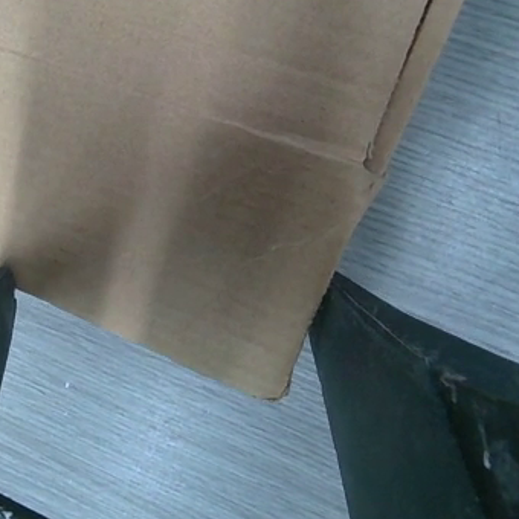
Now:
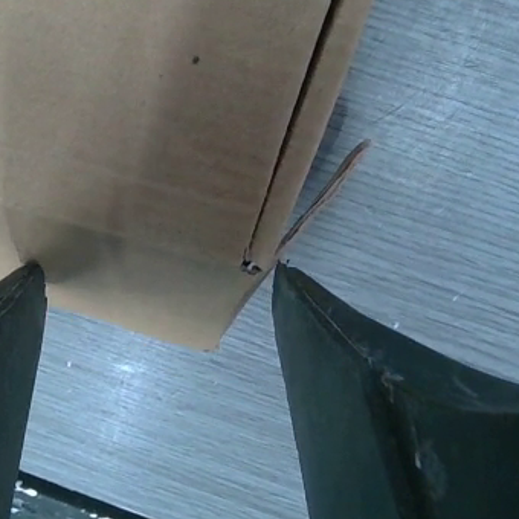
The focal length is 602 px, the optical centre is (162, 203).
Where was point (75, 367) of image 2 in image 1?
[73, 388]
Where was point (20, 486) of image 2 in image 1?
[9, 516]
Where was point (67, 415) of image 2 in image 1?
[62, 441]
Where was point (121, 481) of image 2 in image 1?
[109, 517]
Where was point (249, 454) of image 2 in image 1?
[239, 493]
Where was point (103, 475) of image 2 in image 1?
[92, 509]
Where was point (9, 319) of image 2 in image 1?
on the gripper
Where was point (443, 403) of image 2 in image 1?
on the gripper
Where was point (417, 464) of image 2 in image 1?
on the gripper
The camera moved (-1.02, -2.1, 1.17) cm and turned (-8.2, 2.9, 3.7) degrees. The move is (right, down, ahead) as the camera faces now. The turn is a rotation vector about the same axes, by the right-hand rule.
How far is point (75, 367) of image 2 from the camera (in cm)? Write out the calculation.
In image 1: (73, 388)
Lens distortion: small
Corrected for the turn = (73, 388) rotated by (8.2, -2.9, -3.7) degrees = (54, 304)
Parallax in y = 304 - 367 = -63 px
Pixels from centre = 304 - 203 = 101 px
Depth = (focal length · move down - pixels from centre · move ahead) / parallax = (602 · (-2.1) - 101 · 1.17) / (-63) = (-1264.2 - 118.17) / (-63) = -1382.37 / (-63) = 21.9 cm
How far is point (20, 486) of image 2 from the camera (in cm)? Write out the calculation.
In image 1: (9, 516)
Lens distortion: small
Corrected for the turn = (9, 516) rotated by (8.2, -2.9, -3.7) degrees = (4, 426)
Parallax in y = 426 - 486 = -60 px
Pixels from centre = 426 - 203 = 223 px
Depth = (focal length · move down - pixels from centre · move ahead) / parallax = (602 · (-2.1) - 223 · 1.17) / (-60) = (-1264.2 - 260.91) / (-60) = -1525.11 / (-60) = 25.4 cm
